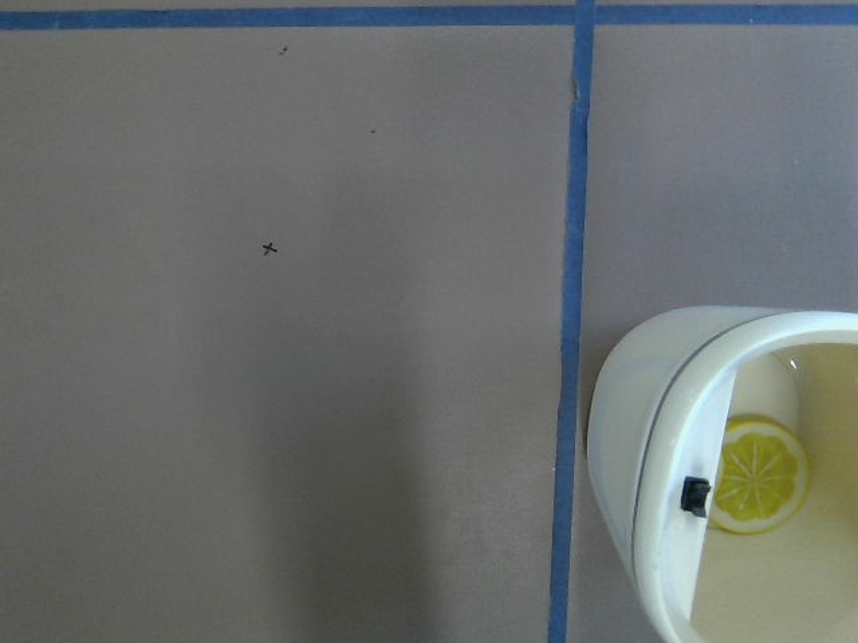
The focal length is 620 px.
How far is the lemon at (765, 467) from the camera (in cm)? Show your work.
Real size ≈ 6.0 cm
Opposite edges: (754, 533), (774, 422)
Size in pixels = √((774 − 754)² + (533 − 422)²) = 113 px
Distance from the camera = focal length × real size / size in pixels = 620 × 6.0 / 113 = 32.9 cm
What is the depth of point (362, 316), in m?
0.342
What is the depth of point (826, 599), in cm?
29.9
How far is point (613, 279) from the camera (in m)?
0.332
